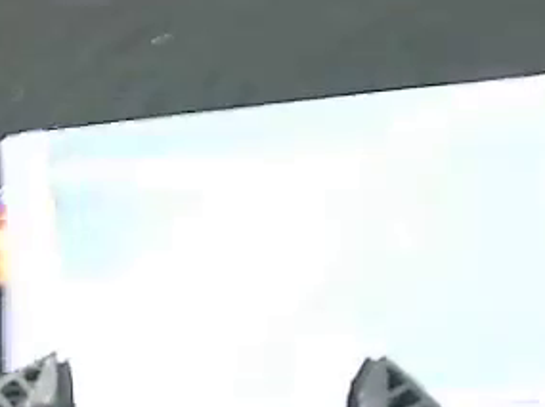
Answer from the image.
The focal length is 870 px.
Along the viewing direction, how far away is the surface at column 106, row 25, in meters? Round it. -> Around 0.33 meters
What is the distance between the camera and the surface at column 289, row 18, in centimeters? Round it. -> Around 33 centimeters
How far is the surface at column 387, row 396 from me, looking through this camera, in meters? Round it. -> Around 0.12 meters
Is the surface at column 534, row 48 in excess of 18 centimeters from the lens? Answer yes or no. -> Yes
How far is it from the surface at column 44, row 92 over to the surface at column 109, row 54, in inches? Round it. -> Around 1 inch
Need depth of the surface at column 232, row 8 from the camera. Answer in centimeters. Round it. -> Around 33 centimeters
